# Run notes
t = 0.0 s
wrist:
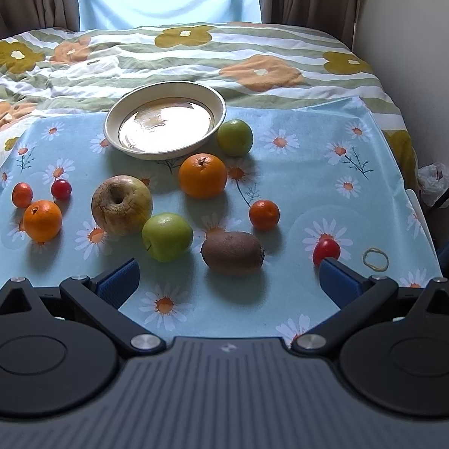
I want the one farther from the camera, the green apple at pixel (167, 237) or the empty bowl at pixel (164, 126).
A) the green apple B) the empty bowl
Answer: B)
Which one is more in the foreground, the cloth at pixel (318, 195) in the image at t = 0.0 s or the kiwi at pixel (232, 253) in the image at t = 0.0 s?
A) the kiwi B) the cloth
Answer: A)
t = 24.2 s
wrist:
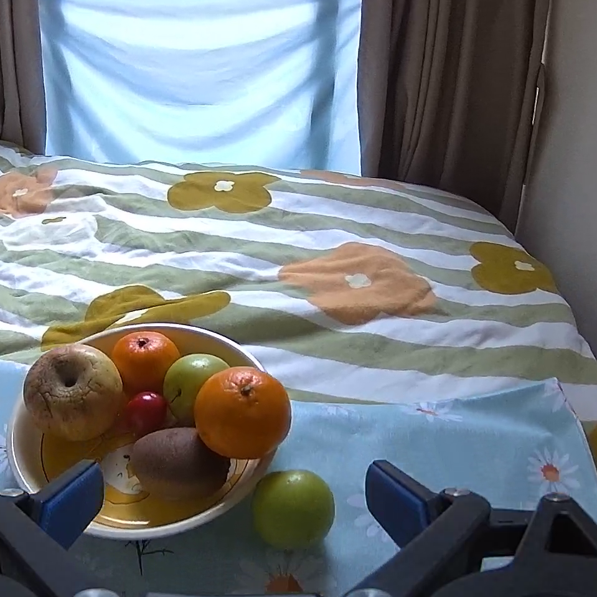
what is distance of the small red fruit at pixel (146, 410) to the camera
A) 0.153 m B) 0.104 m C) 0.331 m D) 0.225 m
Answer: C)
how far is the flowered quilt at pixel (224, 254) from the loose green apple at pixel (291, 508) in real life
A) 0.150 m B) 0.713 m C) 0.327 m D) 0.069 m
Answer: B)
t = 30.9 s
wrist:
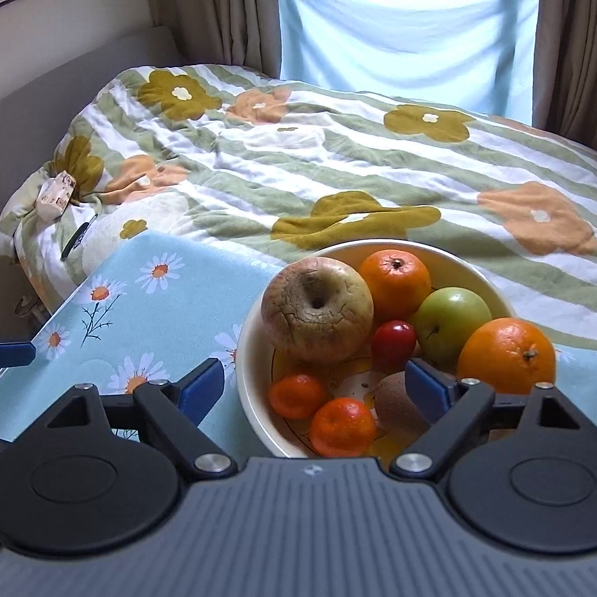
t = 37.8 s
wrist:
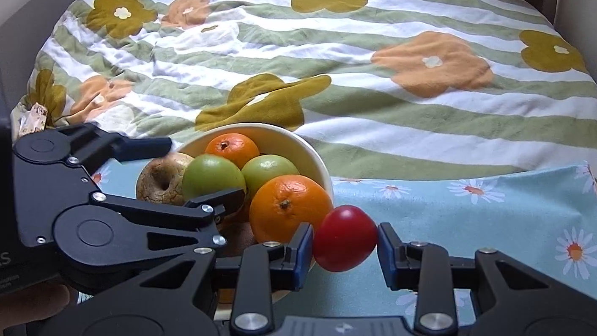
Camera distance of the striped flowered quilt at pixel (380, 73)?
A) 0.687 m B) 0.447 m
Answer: A)
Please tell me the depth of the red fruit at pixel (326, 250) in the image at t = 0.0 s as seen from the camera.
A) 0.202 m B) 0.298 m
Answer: B)
